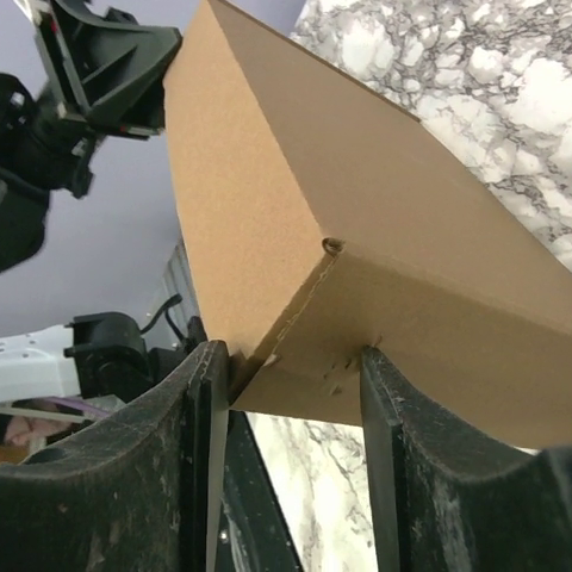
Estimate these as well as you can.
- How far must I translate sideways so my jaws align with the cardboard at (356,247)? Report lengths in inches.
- 0.6 in to the right
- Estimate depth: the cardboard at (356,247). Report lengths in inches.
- ~4.8 in
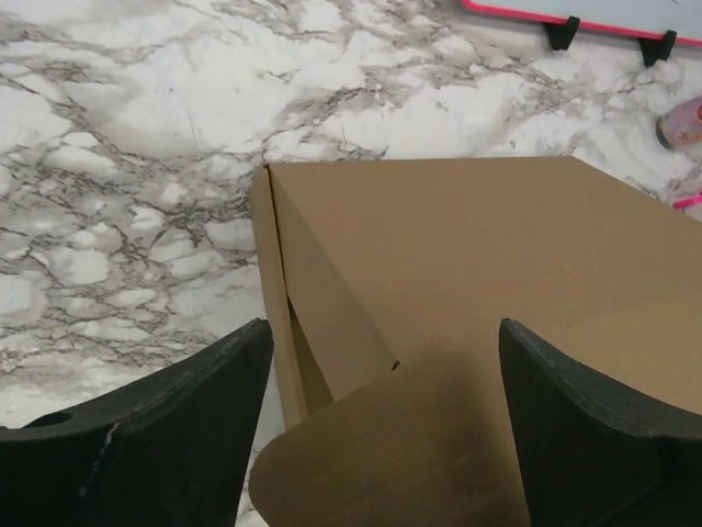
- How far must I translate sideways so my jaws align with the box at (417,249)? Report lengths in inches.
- 0.5 in to the right
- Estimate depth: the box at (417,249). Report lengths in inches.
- ~8.6 in
